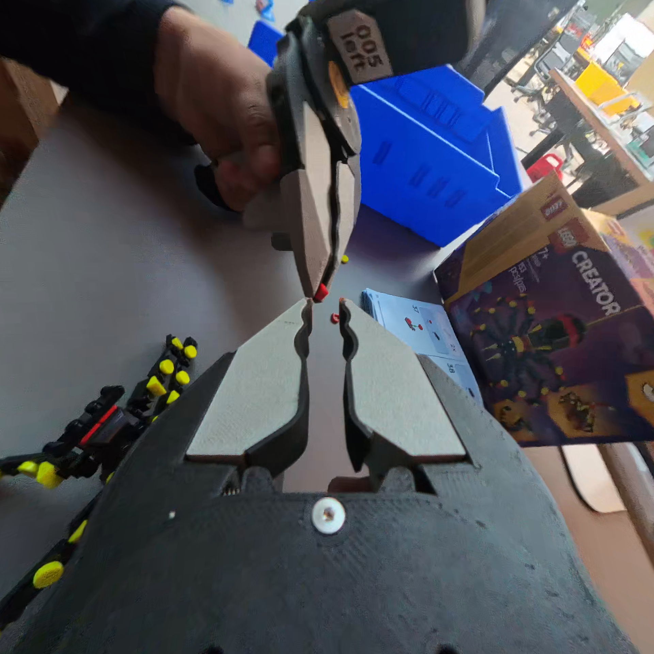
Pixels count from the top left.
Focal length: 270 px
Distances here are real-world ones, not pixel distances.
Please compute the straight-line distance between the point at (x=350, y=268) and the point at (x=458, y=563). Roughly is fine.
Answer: around 26 centimetres
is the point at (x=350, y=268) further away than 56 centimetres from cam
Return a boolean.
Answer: false
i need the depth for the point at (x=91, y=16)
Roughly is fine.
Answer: around 18 centimetres
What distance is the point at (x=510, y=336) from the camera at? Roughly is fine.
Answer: around 24 centimetres
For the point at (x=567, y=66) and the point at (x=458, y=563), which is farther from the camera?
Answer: the point at (x=567, y=66)
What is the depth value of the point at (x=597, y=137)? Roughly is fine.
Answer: around 155 centimetres
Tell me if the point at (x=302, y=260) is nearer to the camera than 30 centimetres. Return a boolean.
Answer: true
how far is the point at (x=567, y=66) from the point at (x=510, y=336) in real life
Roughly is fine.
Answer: around 574 centimetres
